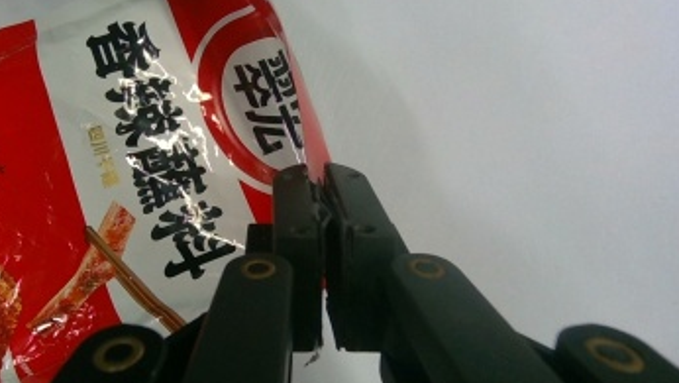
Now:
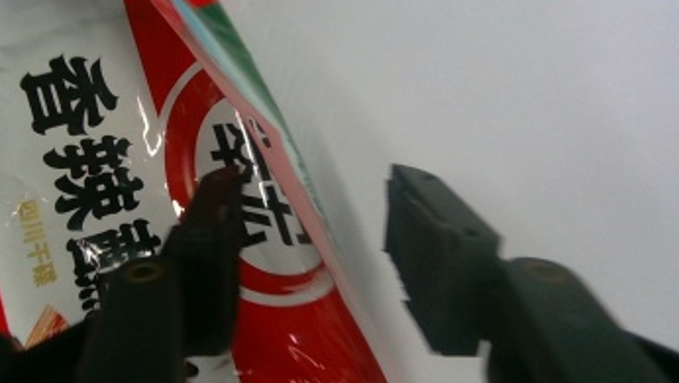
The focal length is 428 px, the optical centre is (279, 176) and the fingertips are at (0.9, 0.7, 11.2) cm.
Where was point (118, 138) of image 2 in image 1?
[162, 79]
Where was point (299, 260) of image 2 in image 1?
[308, 159]
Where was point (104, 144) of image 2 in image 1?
[151, 83]
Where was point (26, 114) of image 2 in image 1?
[91, 64]
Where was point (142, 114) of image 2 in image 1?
[178, 60]
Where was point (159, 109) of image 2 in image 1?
[192, 55]
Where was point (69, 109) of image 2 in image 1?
[123, 59]
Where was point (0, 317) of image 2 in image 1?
[78, 210]
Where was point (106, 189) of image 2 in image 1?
[154, 116]
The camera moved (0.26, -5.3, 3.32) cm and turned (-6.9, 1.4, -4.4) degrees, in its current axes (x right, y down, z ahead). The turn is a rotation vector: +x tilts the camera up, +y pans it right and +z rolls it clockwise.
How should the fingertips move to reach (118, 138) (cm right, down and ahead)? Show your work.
In image 1: (162, 79)
Lens distortion: small
Without the rotation = (162, 79) rotated by (6.9, -1.4, 4.4) degrees = (156, 13)
Disparity in y = 13 − 138 = -125 px
Pixels from centre = 13 − 176 = -163 px
Depth = (focal length × move down − pixels from centre × move ahead) / disparity = (428 × (-5.3) − (-163) × 3.32) / (-125) = (-2268.4 − (-541.16)) / (-125) = -1727.24 / (-125) = 13.8 cm
Right of the camera = (x − centre x) × depth / focal length = (118 − 279) × 13.8 / 428 = -5.2 cm
Down from the camera = (y − centre y) × depth / focal length = (138 − 176) × 13.8 / 428 = -1.2 cm
Offset = (right, down, depth) − fingertips = (-5.2, -1.2, 13.8) − (0.9, 0.7, 11.2) = (-6.1, -1.9, 2.6) cm
Between the fingers? no
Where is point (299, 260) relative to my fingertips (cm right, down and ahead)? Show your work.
In image 1: (308, 159)
Lens distortion: small
Without the rotation = (308, 159) rotated by (6.9, -1.4, 4.4) degrees = (301, 109)
Disparity in y = 109 − 260 = -151 px
Pixels from centre = 109 − 176 = -67 px
Depth = (focal length × move down − pixels from centre × move ahead) / disparity = (428 × (-5.3) − (-67) × 3.32) / (-151) = (-2268.4 − (-222.44)) / (-151) = -2045.96 / (-151) = 13.5 cm
Right of the camera = (x − centre x) × depth / focal length = (299 − 279) × 13.5 / 428 = 0.6 cm
Down from the camera = (y − centre y) × depth / focal length = (260 − 176) × 13.5 / 428 = 2.6 cm
Offset = (right, down, depth) − fingertips = (0.6, 2.6, 13.5) − (0.9, 0.7, 11.2) = (-0.3, 1.9, 2.3) cm
Between the fingers? no
